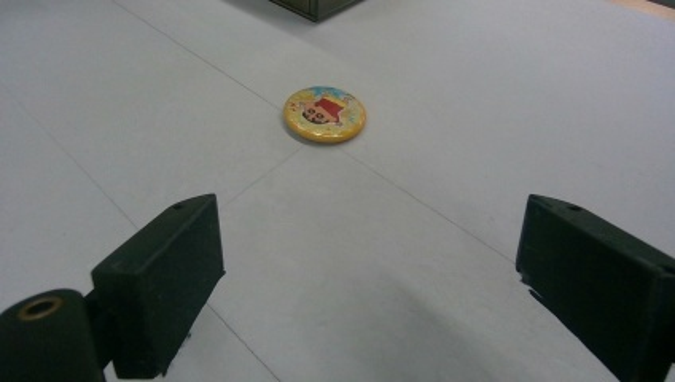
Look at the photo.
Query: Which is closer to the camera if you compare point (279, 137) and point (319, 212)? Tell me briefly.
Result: Point (319, 212), I think.
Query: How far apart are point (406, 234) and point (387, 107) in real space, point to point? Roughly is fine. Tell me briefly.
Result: Just about 3 inches.
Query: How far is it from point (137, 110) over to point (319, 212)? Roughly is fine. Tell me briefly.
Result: Approximately 5 inches.
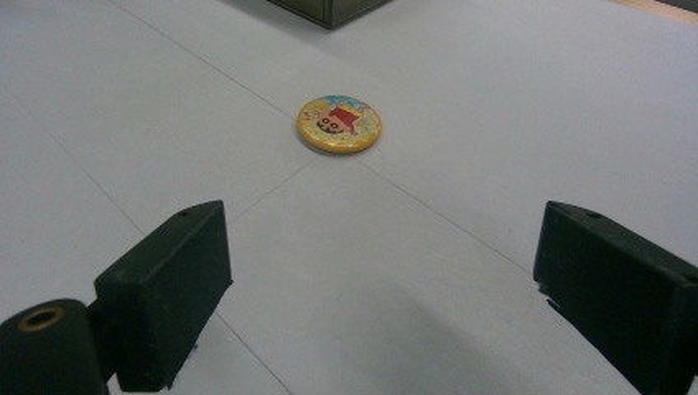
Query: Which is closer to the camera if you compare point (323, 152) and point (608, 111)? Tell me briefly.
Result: Point (323, 152), I think.
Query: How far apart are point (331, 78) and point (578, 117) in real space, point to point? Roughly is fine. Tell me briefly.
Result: Just about 6 inches.
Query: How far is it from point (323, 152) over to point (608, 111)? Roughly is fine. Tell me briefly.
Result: Approximately 7 inches.
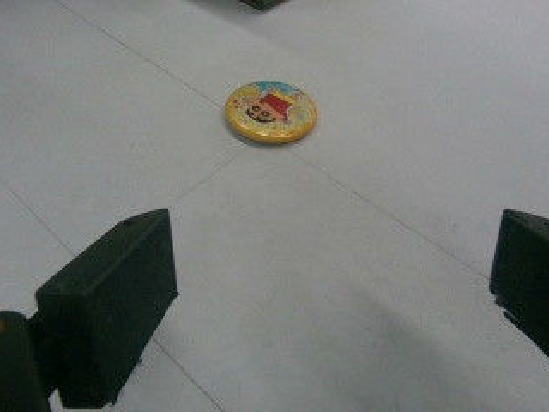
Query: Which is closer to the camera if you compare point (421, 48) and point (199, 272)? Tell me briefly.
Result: Point (199, 272), I think.
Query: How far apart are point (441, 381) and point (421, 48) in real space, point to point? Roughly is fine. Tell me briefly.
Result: Just about 8 inches.
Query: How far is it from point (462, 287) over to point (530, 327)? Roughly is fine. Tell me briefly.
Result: Approximately 2 inches.
